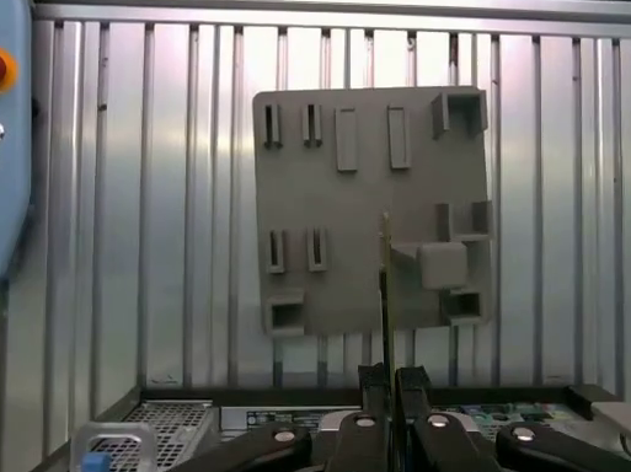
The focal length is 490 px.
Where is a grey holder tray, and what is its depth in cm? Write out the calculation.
Location: (345, 157)
Opposite edges: (369, 90), (378, 327)
Size in the image = sqrt((378 - 369)**2 + (327 - 90)**2) = 237 px
True size ~ 21.2 cm
Distance from the camera = focal length * true size / size in the image = 490 * 21.2 / 237 = 43.8 cm
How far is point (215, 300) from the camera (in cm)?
43.1
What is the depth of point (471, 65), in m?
0.456
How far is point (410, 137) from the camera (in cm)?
44.0
